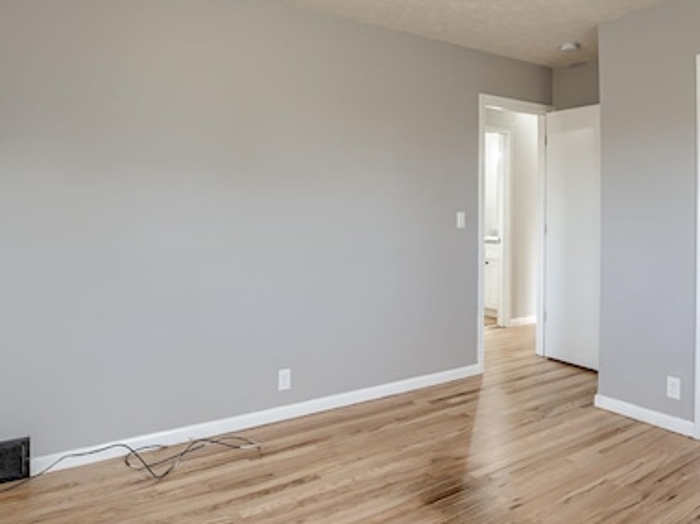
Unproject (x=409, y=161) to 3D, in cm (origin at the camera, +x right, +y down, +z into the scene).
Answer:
(44, -74, 404)

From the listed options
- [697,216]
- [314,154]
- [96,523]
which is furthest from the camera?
[314,154]

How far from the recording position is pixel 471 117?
14.2ft

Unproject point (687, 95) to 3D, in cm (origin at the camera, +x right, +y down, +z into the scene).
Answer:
(199, -98, 308)

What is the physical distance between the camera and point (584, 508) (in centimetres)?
250

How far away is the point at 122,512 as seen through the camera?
104 inches

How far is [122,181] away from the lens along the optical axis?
310 centimetres

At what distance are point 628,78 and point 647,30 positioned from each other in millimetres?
302

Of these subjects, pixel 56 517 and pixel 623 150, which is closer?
pixel 56 517

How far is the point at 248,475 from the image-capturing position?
295 centimetres

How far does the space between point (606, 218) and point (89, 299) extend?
10.3 ft

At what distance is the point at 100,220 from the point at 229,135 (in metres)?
0.84

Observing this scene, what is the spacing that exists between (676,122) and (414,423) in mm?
2425

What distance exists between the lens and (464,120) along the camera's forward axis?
169 inches

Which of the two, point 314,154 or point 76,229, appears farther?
point 314,154

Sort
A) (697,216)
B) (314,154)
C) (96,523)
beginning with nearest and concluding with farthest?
(96,523) → (697,216) → (314,154)

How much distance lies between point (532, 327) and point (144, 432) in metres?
4.34

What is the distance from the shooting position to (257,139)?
3451mm

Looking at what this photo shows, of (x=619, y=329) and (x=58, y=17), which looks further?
(x=619, y=329)

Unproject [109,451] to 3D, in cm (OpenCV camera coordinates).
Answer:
(-123, 97, 317)

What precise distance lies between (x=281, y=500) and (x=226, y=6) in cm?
268

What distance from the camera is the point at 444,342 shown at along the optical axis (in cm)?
433

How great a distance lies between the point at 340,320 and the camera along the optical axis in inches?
151
